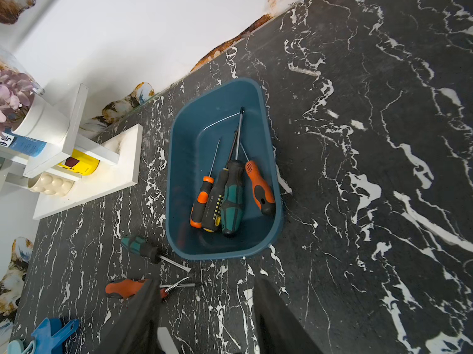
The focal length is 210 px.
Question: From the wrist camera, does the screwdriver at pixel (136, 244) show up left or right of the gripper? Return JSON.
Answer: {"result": "left"}

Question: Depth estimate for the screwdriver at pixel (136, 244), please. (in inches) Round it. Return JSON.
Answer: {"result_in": 15}

